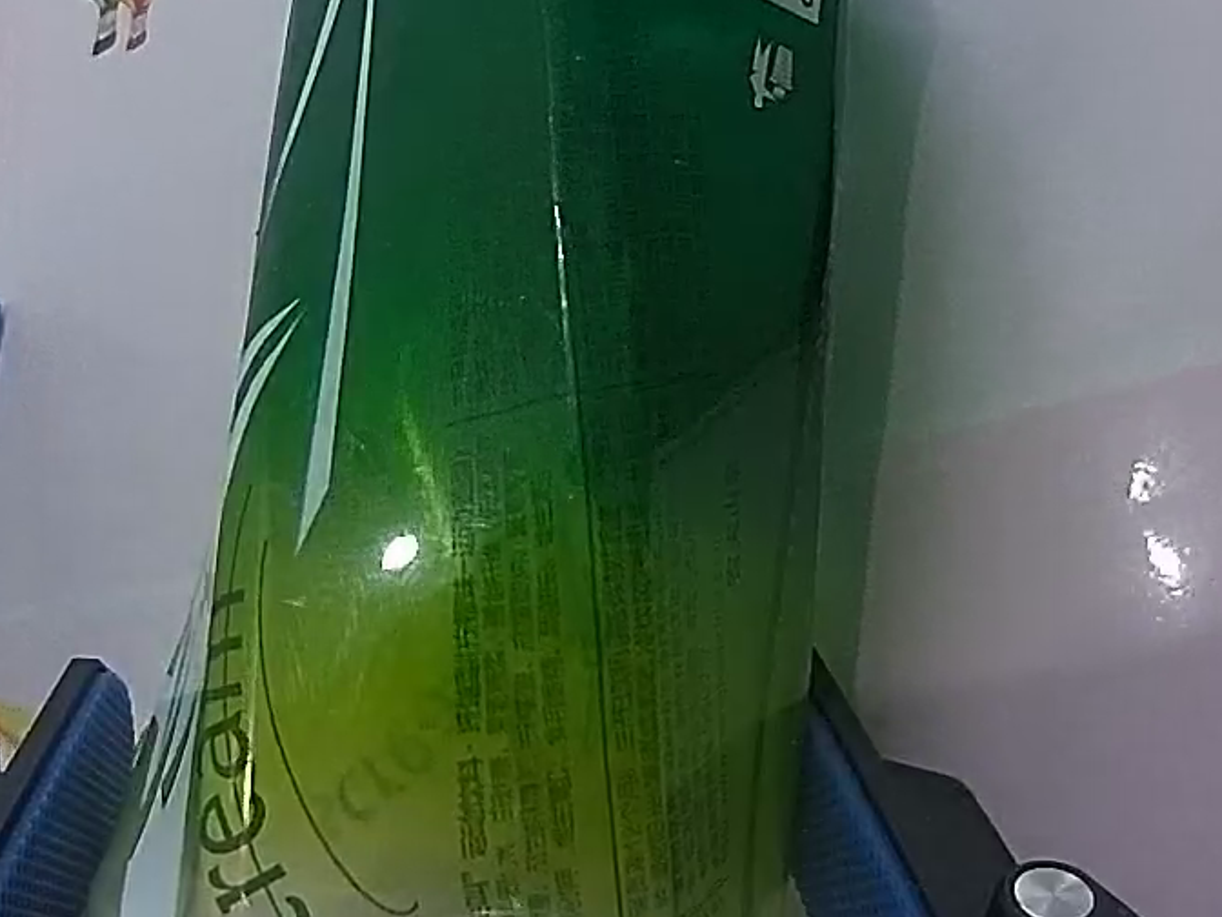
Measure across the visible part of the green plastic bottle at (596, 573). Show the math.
Actual size ~ 5.7 cm
Opposite edges: (219, 494), (816, 619)
Apparent size = sqrt((816 - 219)**2 + (619 - 494)**2) = 610 px
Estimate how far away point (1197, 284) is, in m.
0.115
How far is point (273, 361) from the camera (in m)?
0.101
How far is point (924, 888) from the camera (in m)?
0.078
